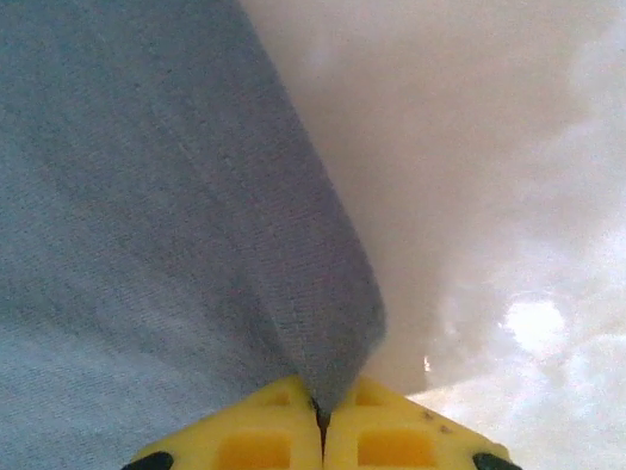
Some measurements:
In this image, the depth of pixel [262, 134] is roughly 7.7 cm.
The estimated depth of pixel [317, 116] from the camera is 7.6 cm.
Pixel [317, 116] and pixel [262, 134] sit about 0.9 cm from each other.
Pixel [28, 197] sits 8.2 cm from the camera.
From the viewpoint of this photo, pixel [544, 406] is 9.5 cm away.
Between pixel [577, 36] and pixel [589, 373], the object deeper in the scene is pixel [589, 373].
